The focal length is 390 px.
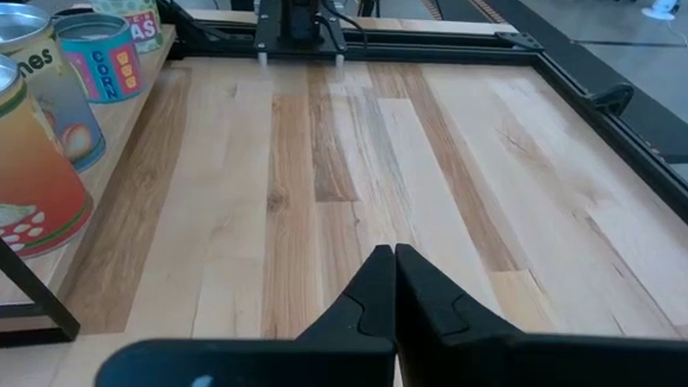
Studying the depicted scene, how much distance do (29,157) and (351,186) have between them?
240mm

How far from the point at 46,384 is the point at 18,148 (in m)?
0.138

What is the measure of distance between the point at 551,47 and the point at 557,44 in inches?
4.50

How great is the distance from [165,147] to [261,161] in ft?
0.323

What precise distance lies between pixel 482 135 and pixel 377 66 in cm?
19.4

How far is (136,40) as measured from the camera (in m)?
0.417

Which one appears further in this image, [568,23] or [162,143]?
[568,23]

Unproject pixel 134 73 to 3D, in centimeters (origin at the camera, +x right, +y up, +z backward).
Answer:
(-19.5, 11.1, -36.0)

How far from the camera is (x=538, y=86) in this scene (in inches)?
21.74

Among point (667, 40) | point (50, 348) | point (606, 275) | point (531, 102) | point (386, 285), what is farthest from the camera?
point (667, 40)

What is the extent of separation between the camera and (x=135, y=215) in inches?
12.64

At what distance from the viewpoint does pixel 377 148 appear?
16.31 inches

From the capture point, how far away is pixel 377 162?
0.397 meters

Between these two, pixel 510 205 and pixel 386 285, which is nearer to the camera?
pixel 386 285

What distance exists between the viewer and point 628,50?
2953mm

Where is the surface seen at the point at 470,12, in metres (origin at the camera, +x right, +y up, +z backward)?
(1.076, 1.536, -3.243)

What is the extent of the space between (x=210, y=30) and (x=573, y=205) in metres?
0.501

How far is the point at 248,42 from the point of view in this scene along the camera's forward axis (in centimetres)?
53.5

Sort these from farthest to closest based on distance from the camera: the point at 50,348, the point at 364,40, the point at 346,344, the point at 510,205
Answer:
the point at 364,40 > the point at 510,205 > the point at 50,348 > the point at 346,344

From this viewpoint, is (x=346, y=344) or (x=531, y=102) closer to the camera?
(x=346, y=344)

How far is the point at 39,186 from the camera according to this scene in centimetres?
21.5

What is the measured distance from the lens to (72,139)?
0.271m

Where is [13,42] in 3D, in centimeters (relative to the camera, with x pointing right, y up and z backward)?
(-18.9, 8.7, -22.2)
